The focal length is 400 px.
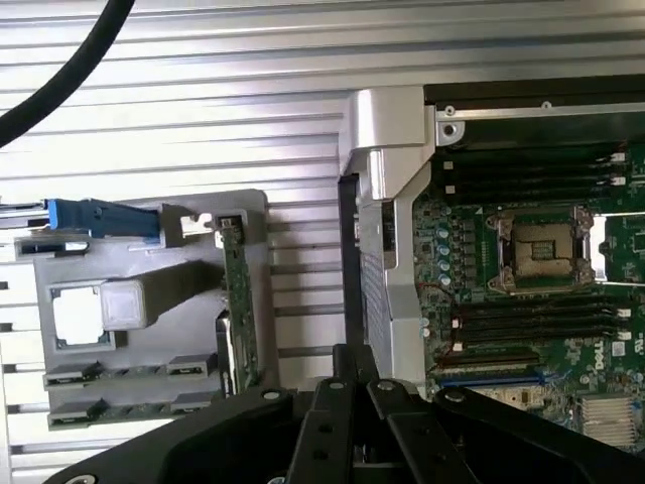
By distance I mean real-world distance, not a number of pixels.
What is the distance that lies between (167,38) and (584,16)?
15.12 inches

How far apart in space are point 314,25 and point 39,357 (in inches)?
15.98

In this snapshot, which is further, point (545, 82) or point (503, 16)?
point (503, 16)

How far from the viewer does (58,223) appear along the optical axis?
20.5cm

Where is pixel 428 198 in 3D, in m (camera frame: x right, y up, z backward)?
(0.095, 0.043, -0.354)

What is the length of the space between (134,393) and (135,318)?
0.18 meters

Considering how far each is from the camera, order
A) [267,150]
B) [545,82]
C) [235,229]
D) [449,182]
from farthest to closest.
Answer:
[267,150] → [449,182] → [235,229] → [545,82]

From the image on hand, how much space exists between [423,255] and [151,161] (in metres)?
0.27

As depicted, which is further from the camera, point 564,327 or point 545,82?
point 564,327

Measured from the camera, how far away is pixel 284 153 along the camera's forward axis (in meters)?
0.37

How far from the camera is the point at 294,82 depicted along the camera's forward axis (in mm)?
366

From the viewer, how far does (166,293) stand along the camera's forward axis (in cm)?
26.5

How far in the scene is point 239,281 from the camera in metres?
0.32

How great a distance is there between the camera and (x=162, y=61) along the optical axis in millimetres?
364

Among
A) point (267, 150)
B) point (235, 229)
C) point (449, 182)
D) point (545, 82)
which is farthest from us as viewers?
point (267, 150)

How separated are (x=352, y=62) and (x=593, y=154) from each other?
23.1cm

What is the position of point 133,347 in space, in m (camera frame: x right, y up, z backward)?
(-0.175, -0.094, -0.366)

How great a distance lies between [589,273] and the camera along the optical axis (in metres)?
0.35

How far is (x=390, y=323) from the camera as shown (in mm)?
206

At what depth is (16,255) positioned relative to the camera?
1.090ft

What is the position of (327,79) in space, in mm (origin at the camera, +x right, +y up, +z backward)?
(4, 155, -366)

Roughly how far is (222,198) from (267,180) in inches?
1.76
